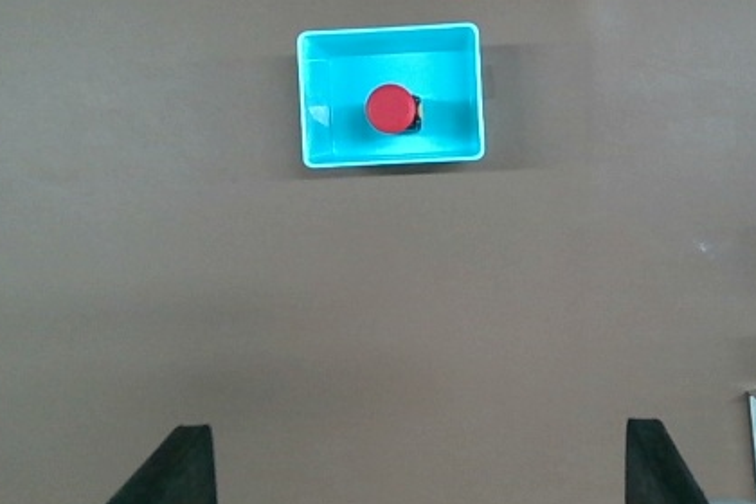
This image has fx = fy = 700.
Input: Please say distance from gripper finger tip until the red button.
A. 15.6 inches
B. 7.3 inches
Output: A
